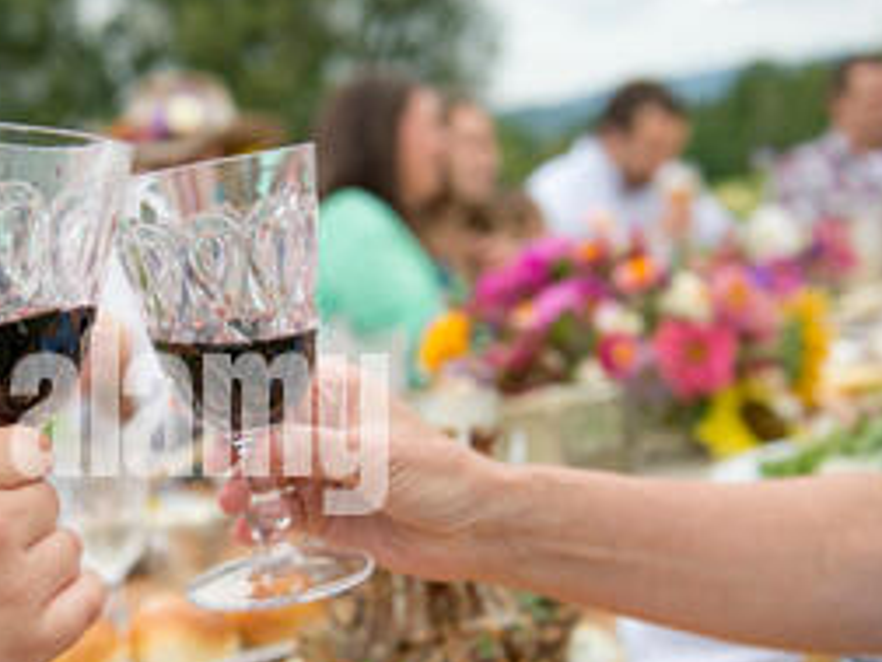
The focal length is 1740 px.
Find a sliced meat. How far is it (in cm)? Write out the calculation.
Location: (435, 646)
Edges: (299, 653), (568, 639)
Apparent size = sqrt((568 - 299)**2 + (653 - 639)**2) = 269 px
Real size ~ 15.6 cm
Depth = focal length * real size / apparent size = 1740 * 15.6 / 269 = 100.9 cm
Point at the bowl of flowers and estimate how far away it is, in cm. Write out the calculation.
Location: (649, 341)
Edges: (421, 348), (831, 338)
Apparent size = sqrt((831 - 421)**2 + (348 - 338)**2) = 410 px
Real size ~ 36.9 cm
Depth = focal length * real size / apparent size = 1740 * 36.9 / 410 = 156.6 cm
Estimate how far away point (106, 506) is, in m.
1.309
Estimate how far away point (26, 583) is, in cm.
69.3
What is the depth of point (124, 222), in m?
0.763
